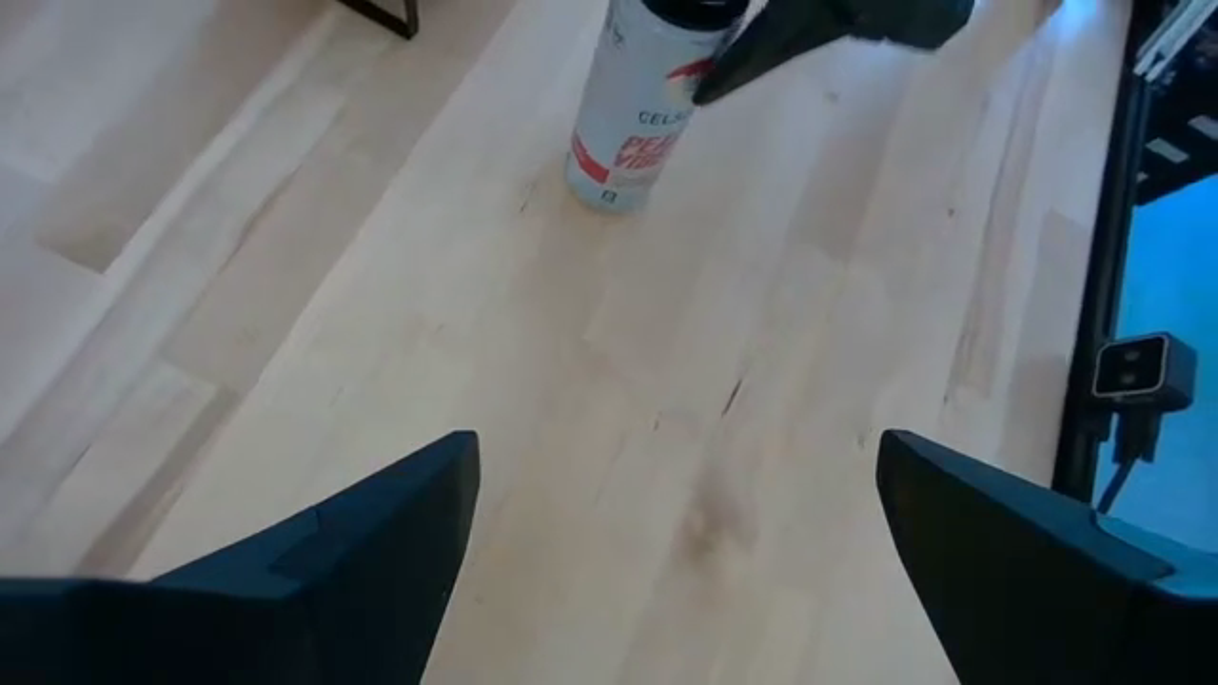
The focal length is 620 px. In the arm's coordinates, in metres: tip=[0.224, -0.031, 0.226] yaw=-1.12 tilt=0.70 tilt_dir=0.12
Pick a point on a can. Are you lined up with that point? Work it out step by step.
Can: pixel (628, 134)
Where the gripper would land if lowered vertically: (521, 514)
Offset right in the image ~ 0.035 m
Offset up in the image ~ 0.178 m
Image right, in the arm's axes = (cos(yaw), sin(yaw)) = (cos(-1.12), sin(-1.12)) = (0.436, -0.900)
Image up, in the arm's axes = (-sin(yaw), cos(yaw)) = (0.900, 0.436)
Move = offset right * image right + offset up * image up = 0.035 * (0.436, -0.900) + 0.178 * (0.900, 0.436) = (0.175, 0.046) m
Goal = tip + move = (0.224, -0.031) + (0.175, 0.046) = (0.399, 0.015) m
Length of the move = sqrt(0.175**2 + 0.046**2) = 0.181 m
Lined up (within 0.02 m)? 0.181 >= 0.02, so no
